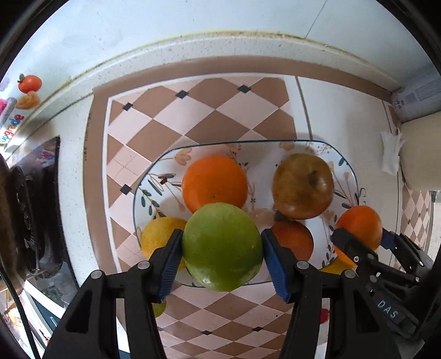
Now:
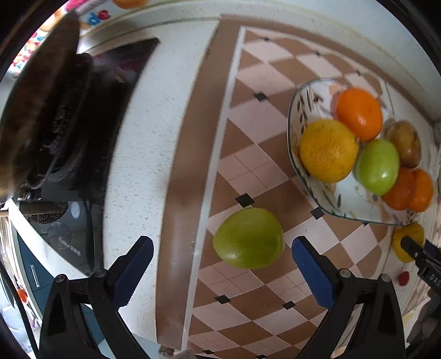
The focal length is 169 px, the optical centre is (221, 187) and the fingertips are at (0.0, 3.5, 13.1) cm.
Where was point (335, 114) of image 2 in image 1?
[183, 192]
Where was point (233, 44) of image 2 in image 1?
[102, 131]
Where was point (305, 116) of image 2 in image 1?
[156, 203]
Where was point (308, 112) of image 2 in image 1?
[158, 198]
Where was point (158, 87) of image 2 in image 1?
[68, 193]
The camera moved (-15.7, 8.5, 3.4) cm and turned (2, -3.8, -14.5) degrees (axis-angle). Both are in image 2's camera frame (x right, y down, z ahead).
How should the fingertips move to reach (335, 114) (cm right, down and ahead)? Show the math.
In image 1: (183, 192)
Lens distortion: too large to triangulate
Estimated depth: about 14.6 cm
Right of the camera: about 12.8 cm
Down from the camera: about -8.2 cm
From the fingertips = (right, down, depth) - fingertips = (12.8, -8.2, 14.6) - (0.0, 3.5, 13.1) = (12.8, -11.7, 1.5) cm
Between the fingers? no
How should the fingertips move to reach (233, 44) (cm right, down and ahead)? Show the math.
In image 1: (102, 131)
Lens distortion: too large to triangulate
Estimated depth: about 17.8 cm
Right of the camera: about 1.6 cm
Down from the camera: about -20.4 cm
From the fingertips = (right, down, depth) - fingertips = (1.6, -20.4, 17.8) - (0.0, 3.5, 13.1) = (1.6, -23.9, 4.7) cm
Between the fingers? no
